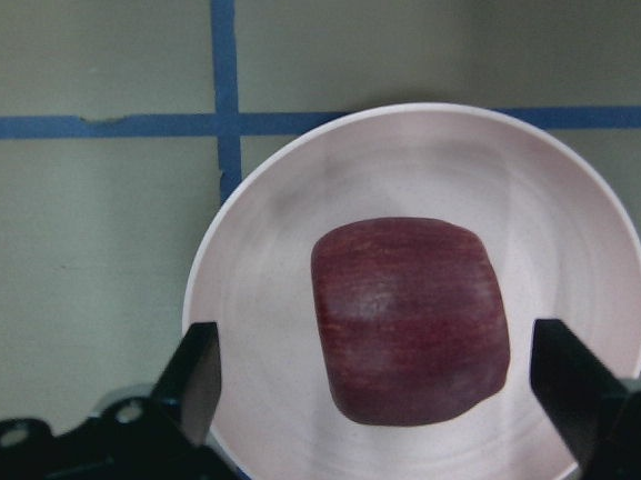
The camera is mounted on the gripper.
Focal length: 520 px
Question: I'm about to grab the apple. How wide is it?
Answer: 6.0 centimetres

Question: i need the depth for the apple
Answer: 16.2 centimetres

